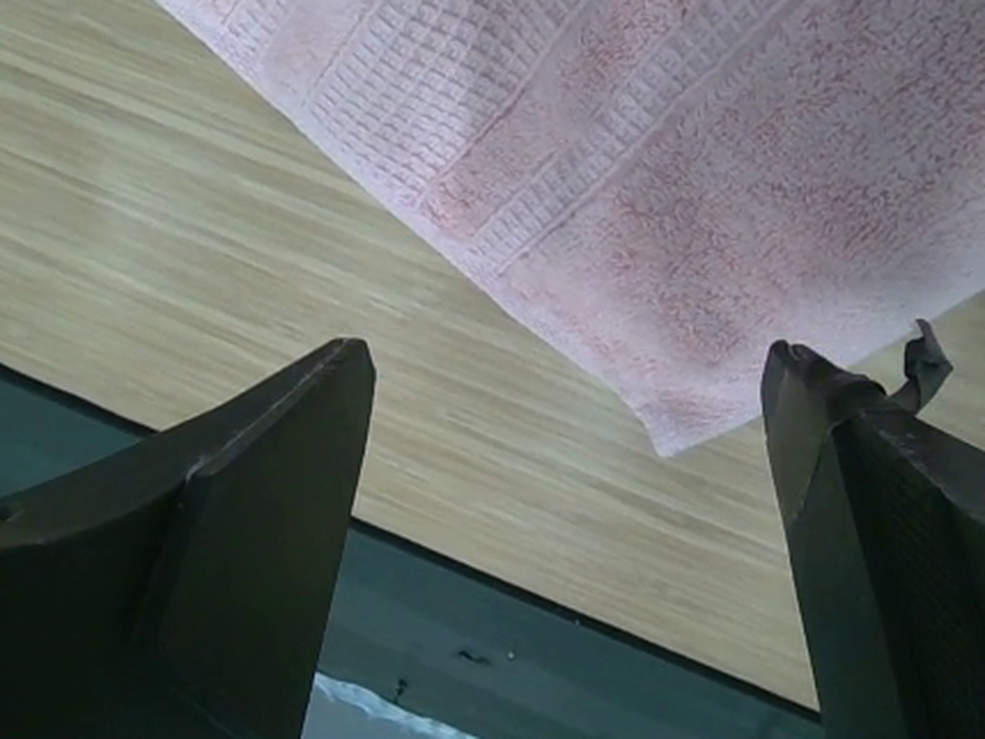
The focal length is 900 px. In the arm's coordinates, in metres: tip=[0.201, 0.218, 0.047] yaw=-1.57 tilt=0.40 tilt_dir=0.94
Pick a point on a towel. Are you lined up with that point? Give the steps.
Towel: at (742, 26)
Where the gripper would land: (626, 239)
Error right in the image: about 0.018 m
Error up in the image: about 0.047 m
Image right, in the arm's axes = (cos(yaw), sin(yaw)) = (cos(-1.57), sin(-1.57)) = (0.001, -1.000)
Image up, in the arm's axes = (-sin(yaw), cos(yaw)) = (1.000, 0.001)
Move = error right * image right + error up * image up = 0.018 * (0.001, -1.000) + 0.047 * (1.000, 0.001) = (0.047, -0.018) m
Target = tip + move = (0.201, 0.218) + (0.047, -0.018) = (0.248, 0.200) m
Distance to move = sqrt(0.047^2 + (-0.018)^2) = 0.050 m
Lined up (within 0.02 m)? 0.050 >= 0.02, so no
